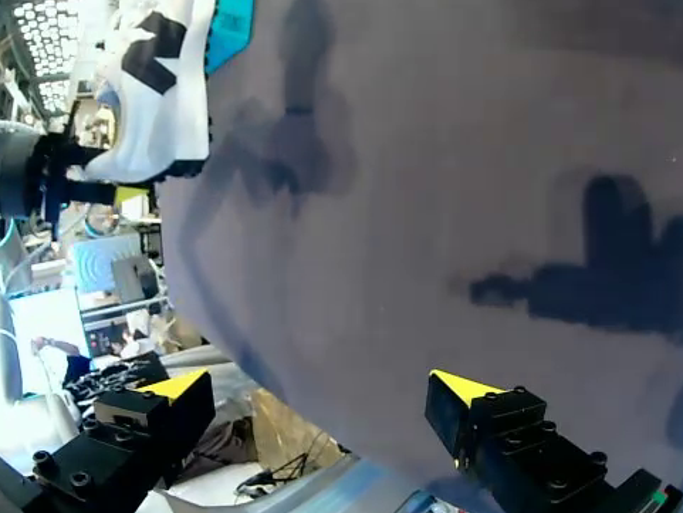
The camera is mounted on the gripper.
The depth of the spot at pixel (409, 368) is 12 in.
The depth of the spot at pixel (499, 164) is 8 in.
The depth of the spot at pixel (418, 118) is 10 in.
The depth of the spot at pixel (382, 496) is 21 in.
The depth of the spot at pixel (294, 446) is 80 in.
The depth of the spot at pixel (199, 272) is 26 in.
